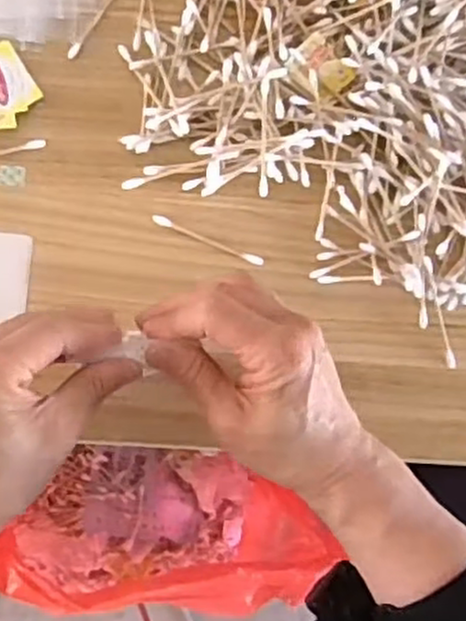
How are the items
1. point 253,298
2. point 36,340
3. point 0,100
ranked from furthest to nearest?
1. point 0,100
2. point 253,298
3. point 36,340

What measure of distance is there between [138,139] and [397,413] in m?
0.246

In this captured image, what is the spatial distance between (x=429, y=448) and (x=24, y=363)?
0.288 meters

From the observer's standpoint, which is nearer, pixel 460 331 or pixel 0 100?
pixel 0 100

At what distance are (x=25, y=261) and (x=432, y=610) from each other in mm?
301

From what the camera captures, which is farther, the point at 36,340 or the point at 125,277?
the point at 125,277

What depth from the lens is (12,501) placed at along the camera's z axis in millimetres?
322

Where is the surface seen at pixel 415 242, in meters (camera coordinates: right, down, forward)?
(0.119, -0.044, 0.497)

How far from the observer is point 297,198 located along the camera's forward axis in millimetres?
492

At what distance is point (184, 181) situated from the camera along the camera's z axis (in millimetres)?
471

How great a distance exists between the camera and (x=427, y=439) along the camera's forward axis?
490mm

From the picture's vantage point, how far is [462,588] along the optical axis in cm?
34.2

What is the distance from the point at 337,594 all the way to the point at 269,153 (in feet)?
0.877

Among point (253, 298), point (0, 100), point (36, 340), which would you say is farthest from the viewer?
point (0, 100)

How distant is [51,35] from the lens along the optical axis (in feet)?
1.536

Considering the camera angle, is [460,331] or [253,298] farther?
[460,331]

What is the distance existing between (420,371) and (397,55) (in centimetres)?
20.9

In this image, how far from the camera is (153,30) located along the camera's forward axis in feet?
1.573

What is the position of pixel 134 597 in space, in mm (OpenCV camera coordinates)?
(-103, 299, 735)

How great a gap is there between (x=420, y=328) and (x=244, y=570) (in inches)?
15.07

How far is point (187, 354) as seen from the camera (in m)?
0.360

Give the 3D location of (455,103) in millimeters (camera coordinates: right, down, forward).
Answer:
(148, -139, 512)

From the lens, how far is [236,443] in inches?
13.85
